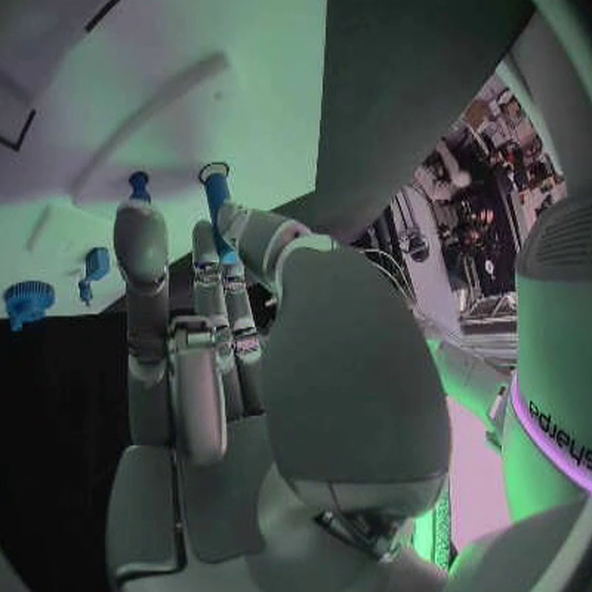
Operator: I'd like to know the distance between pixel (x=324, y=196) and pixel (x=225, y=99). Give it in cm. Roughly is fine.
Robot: 20 cm
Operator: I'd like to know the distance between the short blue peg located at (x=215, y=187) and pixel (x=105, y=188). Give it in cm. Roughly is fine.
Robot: 7 cm
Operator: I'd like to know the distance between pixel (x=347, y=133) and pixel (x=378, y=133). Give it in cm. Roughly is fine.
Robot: 4 cm
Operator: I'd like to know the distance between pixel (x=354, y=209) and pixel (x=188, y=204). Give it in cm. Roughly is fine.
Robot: 30 cm
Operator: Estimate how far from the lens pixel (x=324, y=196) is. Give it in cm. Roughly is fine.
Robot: 26 cm
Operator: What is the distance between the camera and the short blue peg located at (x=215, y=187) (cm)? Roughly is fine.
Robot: 12 cm
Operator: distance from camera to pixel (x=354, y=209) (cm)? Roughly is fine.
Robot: 36 cm
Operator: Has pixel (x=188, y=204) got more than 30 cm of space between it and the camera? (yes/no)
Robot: No
